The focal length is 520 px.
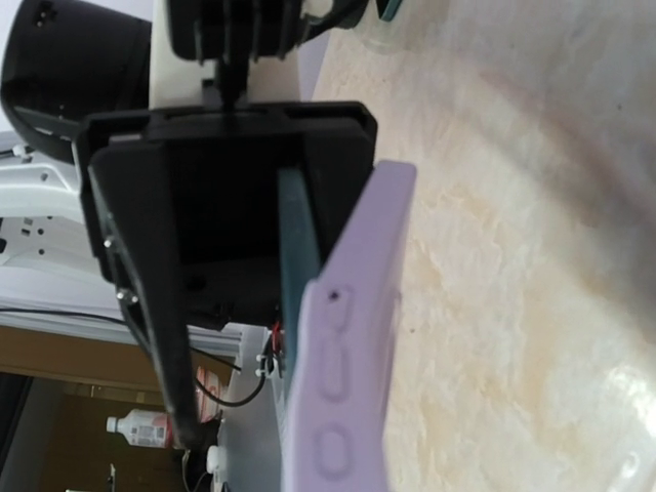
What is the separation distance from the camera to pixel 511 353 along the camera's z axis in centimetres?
21.8

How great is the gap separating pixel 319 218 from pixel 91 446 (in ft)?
16.339

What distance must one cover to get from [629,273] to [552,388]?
56 mm

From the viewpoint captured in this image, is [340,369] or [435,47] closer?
[340,369]

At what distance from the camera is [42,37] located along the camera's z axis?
18.9 centimetres

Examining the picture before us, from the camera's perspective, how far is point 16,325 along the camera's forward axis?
0.816 meters

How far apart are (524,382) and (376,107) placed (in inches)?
11.37

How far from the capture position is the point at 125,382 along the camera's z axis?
168.8cm

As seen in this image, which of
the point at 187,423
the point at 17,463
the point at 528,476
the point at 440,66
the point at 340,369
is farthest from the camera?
the point at 17,463

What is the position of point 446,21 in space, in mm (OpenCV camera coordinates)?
(82, -149, 326)

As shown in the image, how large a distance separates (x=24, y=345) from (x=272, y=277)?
1775 millimetres

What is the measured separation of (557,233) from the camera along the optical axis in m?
0.202

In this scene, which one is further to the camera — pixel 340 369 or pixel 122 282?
pixel 122 282

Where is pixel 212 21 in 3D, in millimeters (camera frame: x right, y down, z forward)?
(-28, -57, 125)

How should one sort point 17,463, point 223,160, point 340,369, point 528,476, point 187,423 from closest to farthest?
point 340,369
point 187,423
point 223,160
point 528,476
point 17,463

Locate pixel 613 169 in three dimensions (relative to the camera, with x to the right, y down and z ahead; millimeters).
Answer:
(106, -28, 176)

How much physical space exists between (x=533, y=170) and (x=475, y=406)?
0.370 ft

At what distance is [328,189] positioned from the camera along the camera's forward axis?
14.0 cm

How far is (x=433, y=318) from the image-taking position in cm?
29.0

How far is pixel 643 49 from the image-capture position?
0.166 metres

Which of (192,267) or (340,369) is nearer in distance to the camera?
(340,369)

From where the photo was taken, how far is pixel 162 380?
0.109 meters
